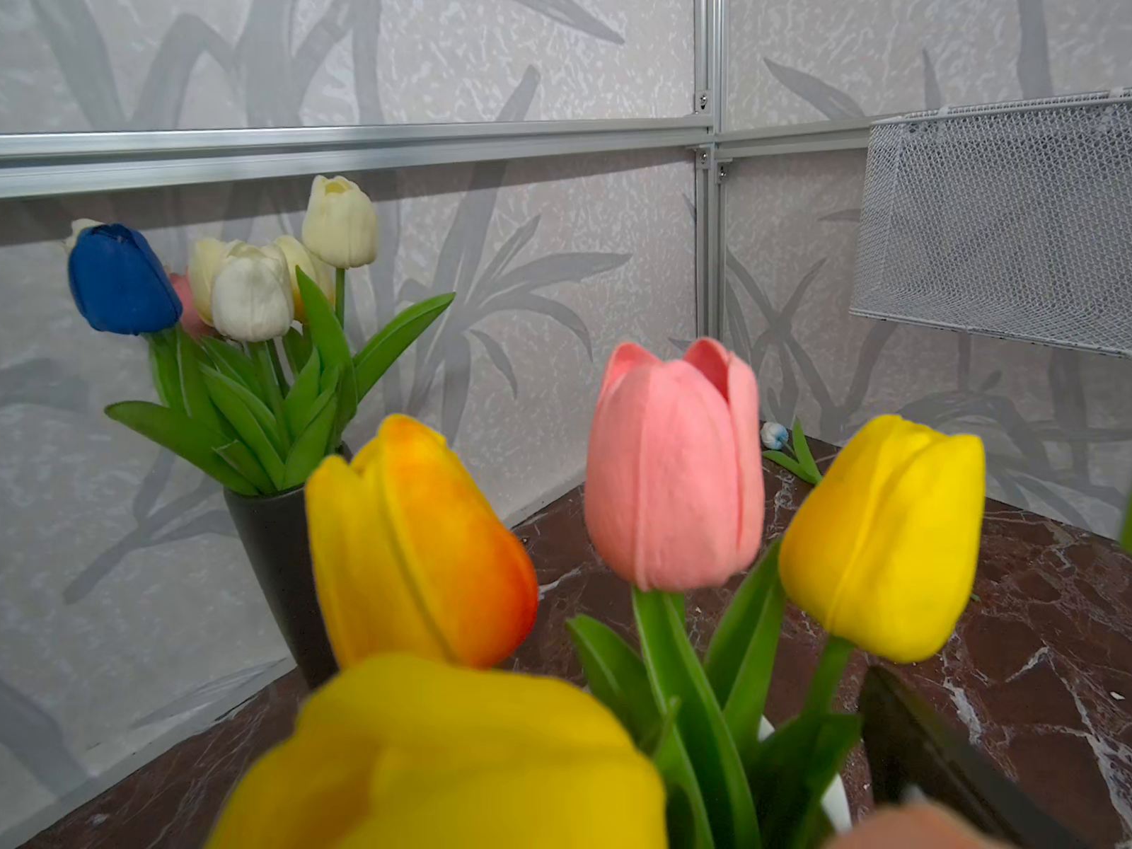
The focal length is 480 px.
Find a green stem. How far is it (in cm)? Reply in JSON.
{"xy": [839, 647], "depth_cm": 10.2}
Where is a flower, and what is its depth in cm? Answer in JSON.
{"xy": [673, 497], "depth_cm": 8.1}
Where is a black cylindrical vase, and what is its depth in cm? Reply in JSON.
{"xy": [268, 517], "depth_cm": 28.2}
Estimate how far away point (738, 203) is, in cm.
70.8
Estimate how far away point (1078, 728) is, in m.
0.342
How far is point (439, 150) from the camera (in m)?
0.417
